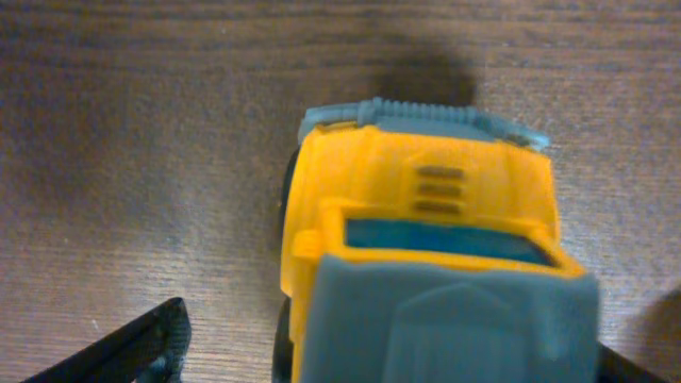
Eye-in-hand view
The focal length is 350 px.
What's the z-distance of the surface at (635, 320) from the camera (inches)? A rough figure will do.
about 5 in
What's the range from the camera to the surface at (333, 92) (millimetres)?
about 103 mm
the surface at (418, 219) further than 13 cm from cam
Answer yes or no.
no
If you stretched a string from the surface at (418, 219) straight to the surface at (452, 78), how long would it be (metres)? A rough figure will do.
about 0.06 m
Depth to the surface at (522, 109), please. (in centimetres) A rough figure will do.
about 10 cm
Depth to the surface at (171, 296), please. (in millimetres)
about 120 mm
